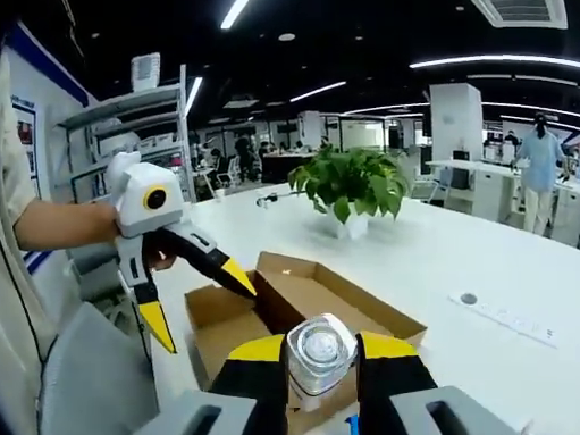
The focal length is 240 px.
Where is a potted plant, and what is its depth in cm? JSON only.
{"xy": [355, 184], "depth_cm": 67.7}
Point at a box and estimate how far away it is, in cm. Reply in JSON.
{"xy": [296, 291], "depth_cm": 42.0}
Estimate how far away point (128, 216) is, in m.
0.176
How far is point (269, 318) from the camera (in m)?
0.425
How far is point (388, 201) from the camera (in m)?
0.681
